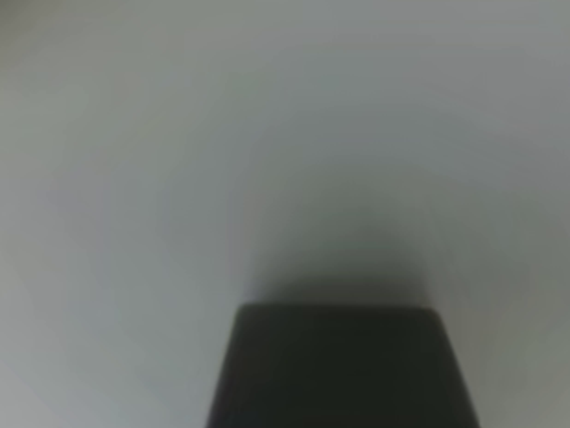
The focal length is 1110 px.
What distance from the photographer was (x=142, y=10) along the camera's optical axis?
0.177 meters

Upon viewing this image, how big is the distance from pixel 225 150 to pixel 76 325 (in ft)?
0.128

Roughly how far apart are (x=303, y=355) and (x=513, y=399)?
0.054 m

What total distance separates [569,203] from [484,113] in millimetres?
21

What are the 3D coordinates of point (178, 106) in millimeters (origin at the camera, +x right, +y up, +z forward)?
(-17, 17, 179)

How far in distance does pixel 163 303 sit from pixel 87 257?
0.015 m

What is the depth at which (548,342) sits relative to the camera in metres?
0.185

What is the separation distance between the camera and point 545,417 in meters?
0.188

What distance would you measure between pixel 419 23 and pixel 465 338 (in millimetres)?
52

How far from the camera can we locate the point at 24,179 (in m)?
0.182

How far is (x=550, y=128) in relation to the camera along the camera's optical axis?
0.179 meters

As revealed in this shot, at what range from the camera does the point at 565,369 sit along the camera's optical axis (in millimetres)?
186

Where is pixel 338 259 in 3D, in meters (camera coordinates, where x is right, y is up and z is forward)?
(0.009, -0.007, 0.183)

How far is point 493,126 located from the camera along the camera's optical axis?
179mm

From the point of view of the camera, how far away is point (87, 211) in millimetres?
183

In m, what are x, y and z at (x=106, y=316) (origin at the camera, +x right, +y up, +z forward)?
(-0.030, -0.017, 0.186)

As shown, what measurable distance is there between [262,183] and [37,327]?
0.148 feet

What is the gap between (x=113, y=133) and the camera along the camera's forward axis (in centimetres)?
18.0
